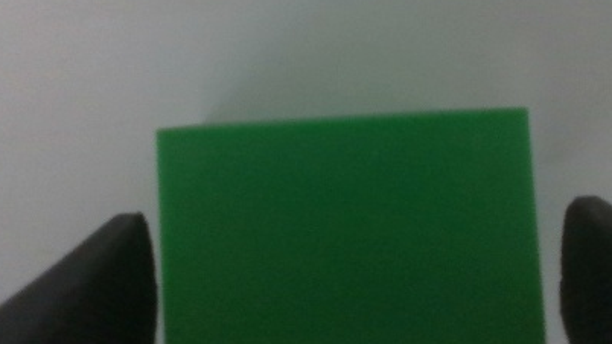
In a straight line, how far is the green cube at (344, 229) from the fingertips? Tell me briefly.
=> Distance from the claw tips to the green cube at (344, 229) is estimated at 0.017 meters.
